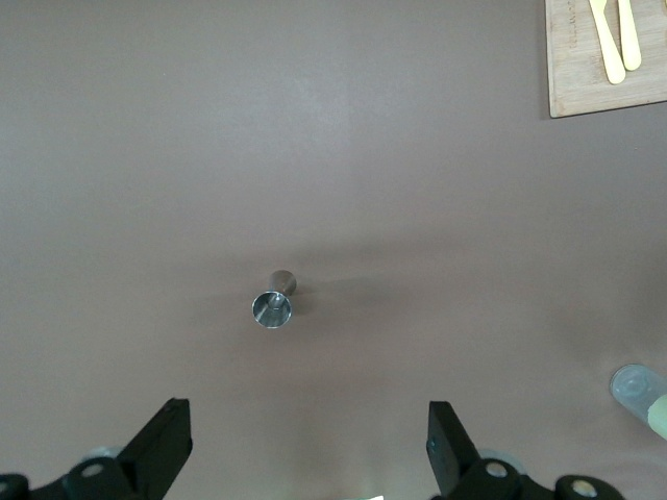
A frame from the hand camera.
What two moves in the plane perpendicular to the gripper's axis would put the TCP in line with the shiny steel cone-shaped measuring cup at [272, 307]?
71 millimetres to the left, 35 millimetres down
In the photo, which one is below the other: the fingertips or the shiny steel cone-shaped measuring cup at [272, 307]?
the fingertips
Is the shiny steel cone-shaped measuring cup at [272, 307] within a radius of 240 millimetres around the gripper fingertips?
no
